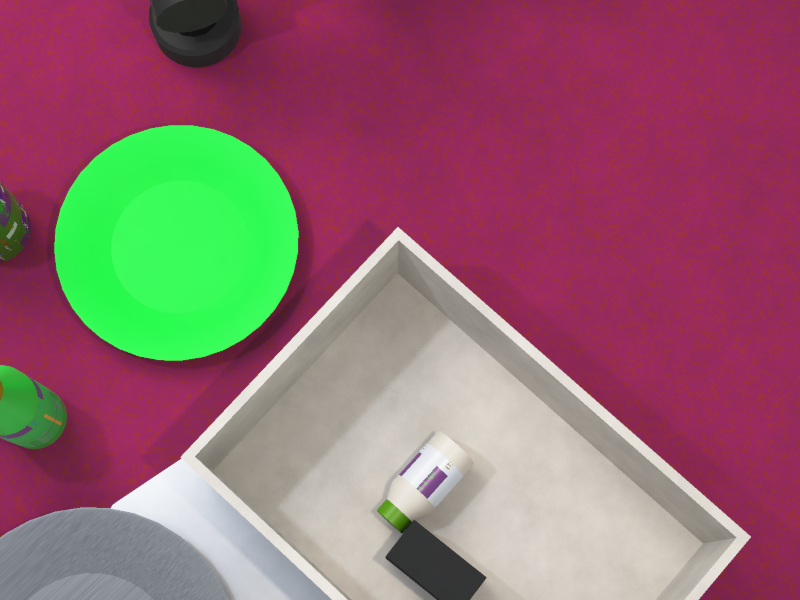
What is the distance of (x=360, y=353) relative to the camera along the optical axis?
121.5 cm

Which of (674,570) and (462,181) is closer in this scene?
(674,570)

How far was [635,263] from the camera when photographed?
1241mm

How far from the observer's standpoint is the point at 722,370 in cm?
121.9

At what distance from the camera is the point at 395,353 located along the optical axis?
1.216m

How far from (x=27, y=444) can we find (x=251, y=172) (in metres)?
0.316

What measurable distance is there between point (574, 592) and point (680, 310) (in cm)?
27.4

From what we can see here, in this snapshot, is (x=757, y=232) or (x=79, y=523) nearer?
(x=79, y=523)

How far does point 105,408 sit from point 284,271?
20.3 cm

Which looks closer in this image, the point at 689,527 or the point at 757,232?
the point at 689,527

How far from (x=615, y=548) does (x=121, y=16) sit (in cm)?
68.1

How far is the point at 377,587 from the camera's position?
3.840 ft

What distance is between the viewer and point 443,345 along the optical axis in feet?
3.995

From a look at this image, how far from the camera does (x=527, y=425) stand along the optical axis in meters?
1.202

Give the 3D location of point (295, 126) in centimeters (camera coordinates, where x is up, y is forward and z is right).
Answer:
(16.4, 126.7, -9.9)

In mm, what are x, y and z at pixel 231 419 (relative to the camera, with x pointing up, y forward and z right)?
(-97, 1090, -137)

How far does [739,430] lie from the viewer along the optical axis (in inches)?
47.55
